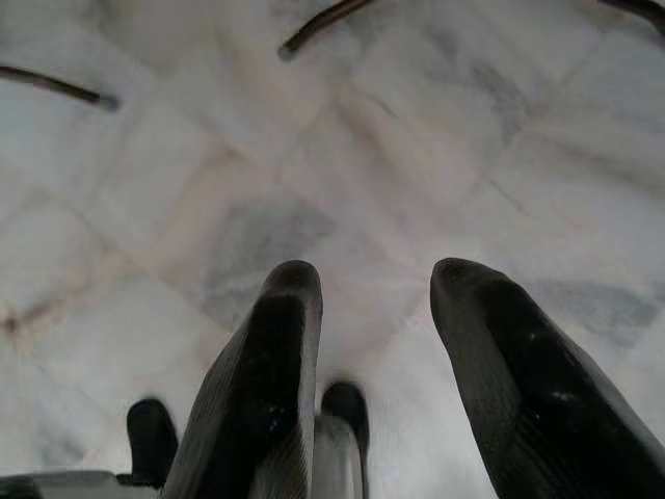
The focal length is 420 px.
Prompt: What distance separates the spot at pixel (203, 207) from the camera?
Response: Around 72.3 centimeters

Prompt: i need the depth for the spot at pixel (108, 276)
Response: Around 72.4 centimeters

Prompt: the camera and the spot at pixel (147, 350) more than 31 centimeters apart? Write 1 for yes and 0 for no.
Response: 1

